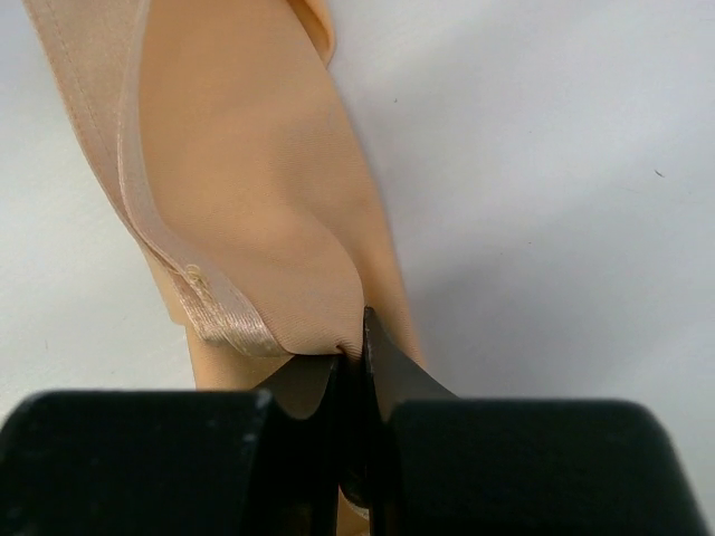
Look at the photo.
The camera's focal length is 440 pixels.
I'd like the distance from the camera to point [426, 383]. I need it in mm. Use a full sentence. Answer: The camera sees point [426, 383] at a depth of 85 mm.
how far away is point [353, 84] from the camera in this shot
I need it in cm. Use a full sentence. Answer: The estimated depth of point [353, 84] from the camera is 17.5 cm.
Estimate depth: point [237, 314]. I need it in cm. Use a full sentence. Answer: In this image, the depth of point [237, 314] is roughly 11.1 cm.
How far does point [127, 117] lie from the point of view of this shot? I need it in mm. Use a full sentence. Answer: Along the camera's viewing axis, point [127, 117] is 139 mm out.
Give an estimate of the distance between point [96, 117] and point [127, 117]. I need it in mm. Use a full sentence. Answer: Point [96, 117] and point [127, 117] are 10 mm apart.
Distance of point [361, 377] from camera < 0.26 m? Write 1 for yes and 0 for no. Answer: 1
